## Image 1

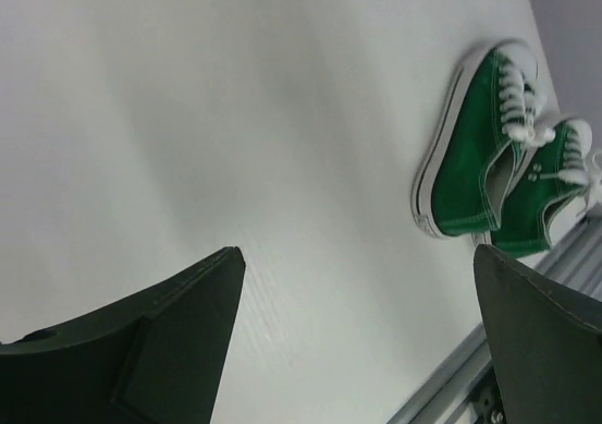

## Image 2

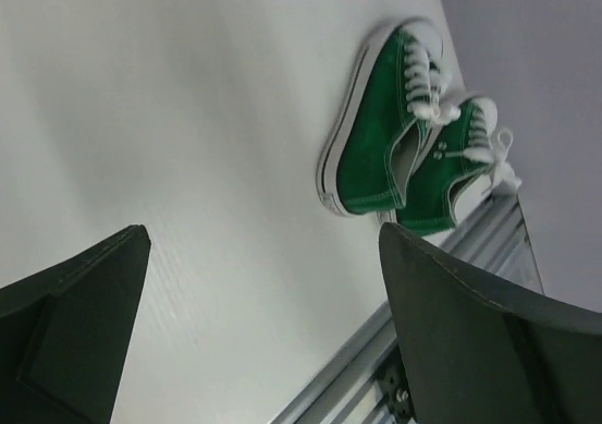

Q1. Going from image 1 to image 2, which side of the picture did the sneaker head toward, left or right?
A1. Left.

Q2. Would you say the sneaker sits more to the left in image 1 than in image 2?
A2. No.

